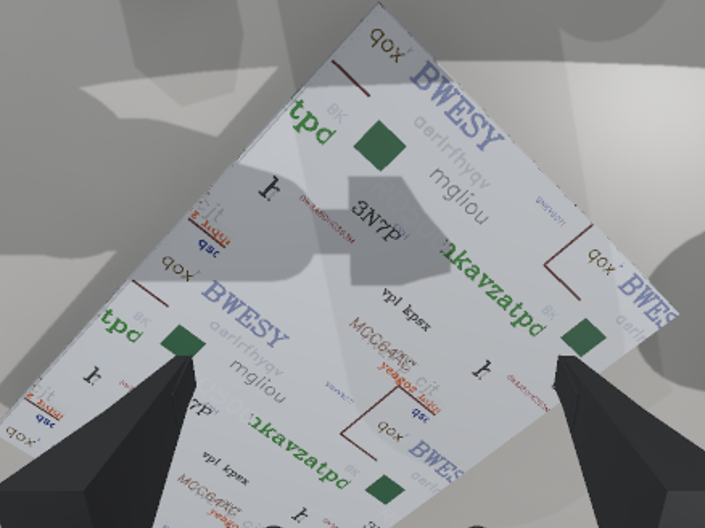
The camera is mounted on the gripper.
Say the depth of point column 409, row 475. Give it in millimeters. Around 254 mm
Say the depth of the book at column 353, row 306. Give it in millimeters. Around 218 mm
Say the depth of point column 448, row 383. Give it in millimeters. Around 232 mm
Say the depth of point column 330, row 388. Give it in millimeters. Around 235 mm
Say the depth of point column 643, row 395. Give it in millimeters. Around 256 mm
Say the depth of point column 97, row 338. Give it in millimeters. Around 228 mm
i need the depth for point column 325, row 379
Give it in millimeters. Around 233 mm
